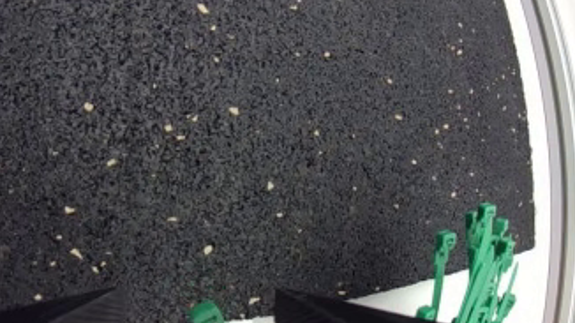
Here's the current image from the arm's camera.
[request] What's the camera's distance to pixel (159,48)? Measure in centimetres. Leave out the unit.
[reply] 18.9
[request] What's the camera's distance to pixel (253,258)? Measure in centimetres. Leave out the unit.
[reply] 20.2
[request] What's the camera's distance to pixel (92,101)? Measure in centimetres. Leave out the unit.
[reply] 17.1
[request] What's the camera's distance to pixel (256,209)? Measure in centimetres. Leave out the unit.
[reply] 20.5
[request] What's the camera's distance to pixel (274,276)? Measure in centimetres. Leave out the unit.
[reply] 20.7
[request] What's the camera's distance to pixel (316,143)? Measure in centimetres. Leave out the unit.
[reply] 22.7
